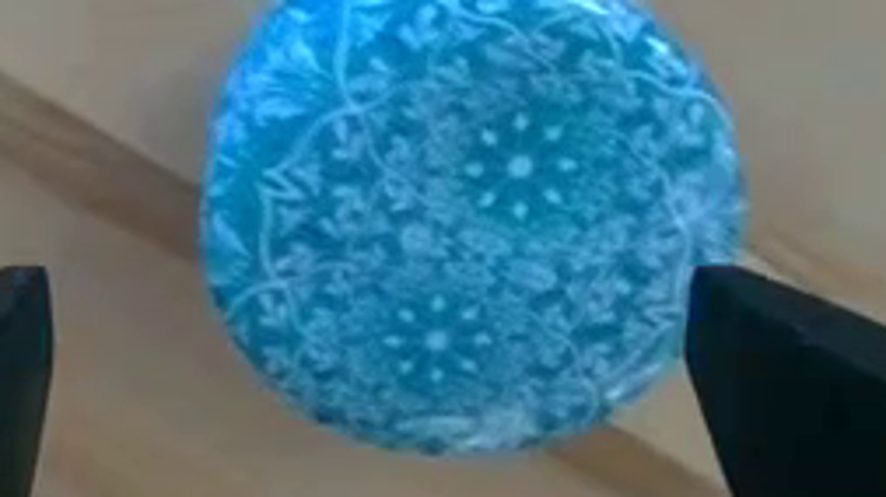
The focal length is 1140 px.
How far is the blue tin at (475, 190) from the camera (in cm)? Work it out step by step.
Actual span ≈ 6.2 cm
Opposite edges: (204, 190), (740, 190)
Span in pixels = 740 - 204 = 536 px
Depth = focal length · actual span / span in pixels = 1140 · 6.2 / 536 = 13.2 cm
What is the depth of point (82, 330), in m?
0.184
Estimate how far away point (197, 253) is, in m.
0.179
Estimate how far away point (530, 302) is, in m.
0.131
